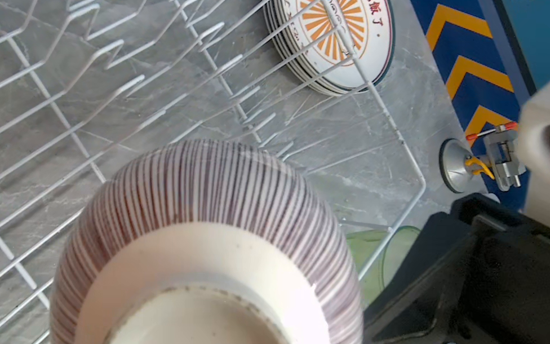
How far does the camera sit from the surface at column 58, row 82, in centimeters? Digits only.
27.9
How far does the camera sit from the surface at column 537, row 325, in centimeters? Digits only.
19.0
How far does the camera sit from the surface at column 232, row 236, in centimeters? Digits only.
10.2
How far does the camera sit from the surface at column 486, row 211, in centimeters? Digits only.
21.3
